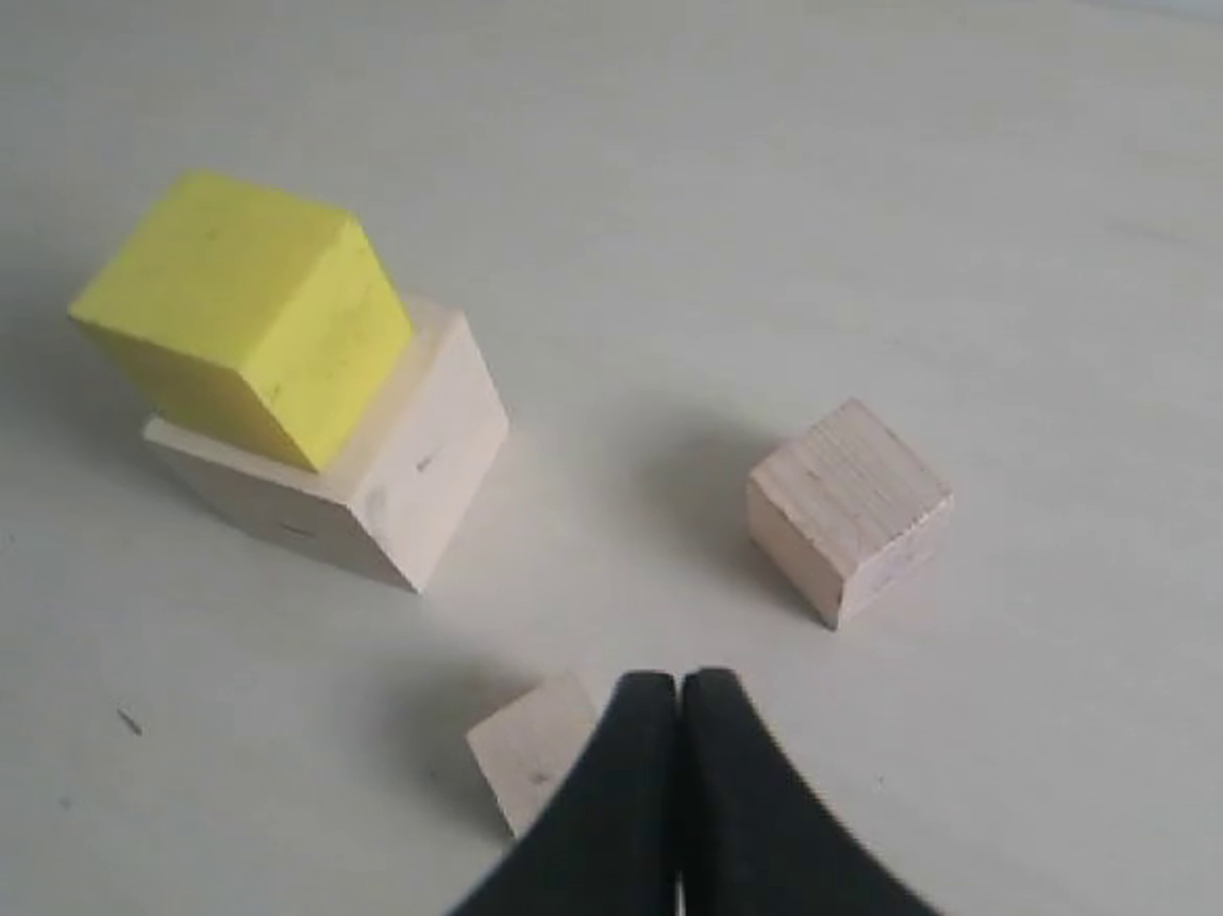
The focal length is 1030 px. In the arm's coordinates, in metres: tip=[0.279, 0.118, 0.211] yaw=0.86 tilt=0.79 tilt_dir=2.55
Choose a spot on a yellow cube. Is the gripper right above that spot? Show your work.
Yellow cube: at (247, 308)
Where the gripper would land: (740, 868)
Error right in the picture ≈ -0.129 m
Error up in the picture ≈ 0.137 m
Picture right, in the arm's axes = (cos(yaw), sin(yaw)) = (cos(0.86), sin(0.86)) = (0.652, 0.758)
Picture up, in the arm's axes = (-sin(yaw), cos(yaw)) = (-0.758, 0.652)
Move = error right · picture right + error up · picture up = -0.129 · (0.652, 0.758) + 0.137 · (-0.758, 0.652) = (-0.188, -0.008) m
New position = tip + move = (0.279, 0.118) + (-0.188, -0.008) = (0.091, 0.110) m
Length of the move = √((-0.188)² + (-0.008)²) = 0.188 m
Lined up (within 0.02 m)? 0.188 ≥ 0.02, so no
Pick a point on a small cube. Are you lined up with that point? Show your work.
Small cube: at (847, 507)
Where the gripper would land: (740, 868)
Error right in the picture ≈ 0.038 m
Error up in the picture ≈ 0.107 m
Picture right, in the arm's axes = (cos(yaw), sin(yaw)) = (cos(0.86), sin(0.86)) = (0.652, 0.758)
Picture up, in the arm's axes = (-sin(yaw), cos(yaw)) = (-0.758, 0.652)
Move = error right · picture right + error up · picture up = 0.038 · (0.652, 0.758) + 0.107 · (-0.758, 0.652) = (-0.056, 0.099) m
New position = tip + move = (0.279, 0.118) + (-0.056, 0.099) = (0.223, 0.217) m
Length of the move = √((-0.056)² + 0.099²) = 0.114 m
Lined up (within 0.02 m)? 0.114 ≥ 0.02, so no
